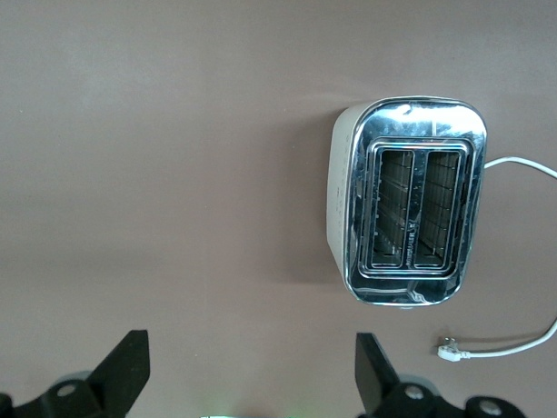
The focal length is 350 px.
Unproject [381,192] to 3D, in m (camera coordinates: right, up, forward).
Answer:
(0.147, 0.024, 0.503)

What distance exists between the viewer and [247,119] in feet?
1.810

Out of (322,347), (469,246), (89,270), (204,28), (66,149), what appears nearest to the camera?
(469,246)

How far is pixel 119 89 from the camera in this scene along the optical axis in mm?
540

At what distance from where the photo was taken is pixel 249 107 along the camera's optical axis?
548 millimetres

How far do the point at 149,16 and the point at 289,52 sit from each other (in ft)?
0.696

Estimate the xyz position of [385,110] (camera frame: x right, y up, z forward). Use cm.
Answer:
(11.5, 10.6, 37.6)

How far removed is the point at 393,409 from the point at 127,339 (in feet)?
0.332

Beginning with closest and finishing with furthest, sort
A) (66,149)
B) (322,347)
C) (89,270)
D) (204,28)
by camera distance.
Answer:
(204,28) < (66,149) < (89,270) < (322,347)

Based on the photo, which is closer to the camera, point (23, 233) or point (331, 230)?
point (331, 230)

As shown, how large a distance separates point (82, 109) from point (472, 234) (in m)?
0.584

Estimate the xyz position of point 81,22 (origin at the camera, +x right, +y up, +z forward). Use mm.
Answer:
(-291, 276, 517)

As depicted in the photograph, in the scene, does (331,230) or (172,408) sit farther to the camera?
(172,408)

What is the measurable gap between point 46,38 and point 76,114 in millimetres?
114

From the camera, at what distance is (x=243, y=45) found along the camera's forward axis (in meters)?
0.526

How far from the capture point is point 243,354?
655 millimetres

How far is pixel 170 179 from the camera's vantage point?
57.4 centimetres

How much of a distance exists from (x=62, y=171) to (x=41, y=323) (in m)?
0.291

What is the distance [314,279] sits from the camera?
61.8cm

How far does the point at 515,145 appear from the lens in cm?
56.4

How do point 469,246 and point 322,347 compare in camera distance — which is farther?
point 322,347

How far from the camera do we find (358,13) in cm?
51.6

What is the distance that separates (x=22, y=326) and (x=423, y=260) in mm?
700
